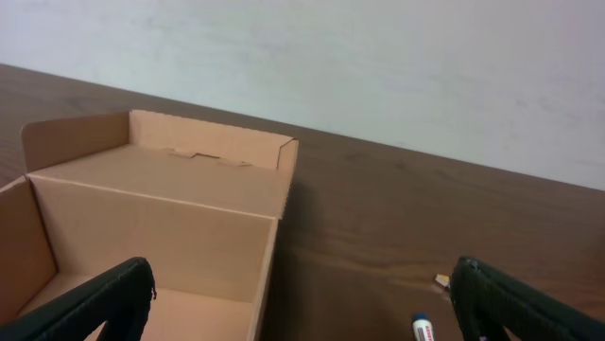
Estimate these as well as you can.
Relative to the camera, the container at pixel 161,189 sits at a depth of 0.239m.
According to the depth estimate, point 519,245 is 0.401m from the camera.
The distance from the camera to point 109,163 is 0.276m.
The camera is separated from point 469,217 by 0.439m.
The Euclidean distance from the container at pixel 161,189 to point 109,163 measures 0.077m.
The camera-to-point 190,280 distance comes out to 0.261m.
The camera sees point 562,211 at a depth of 0.494m.
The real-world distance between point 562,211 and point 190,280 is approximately 0.572m.
